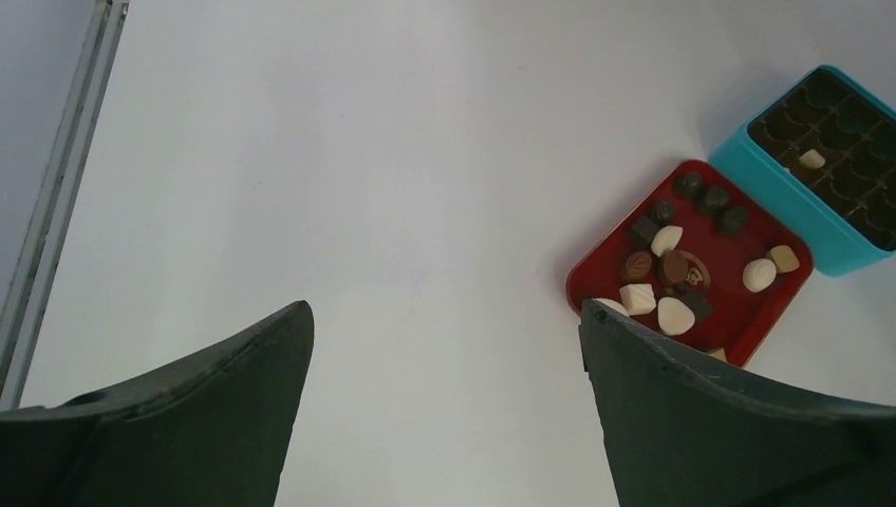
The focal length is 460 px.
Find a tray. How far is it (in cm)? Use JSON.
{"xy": [761, 306], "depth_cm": 44.5}
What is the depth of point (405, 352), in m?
0.390
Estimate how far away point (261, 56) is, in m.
0.493
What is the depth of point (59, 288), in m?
0.378
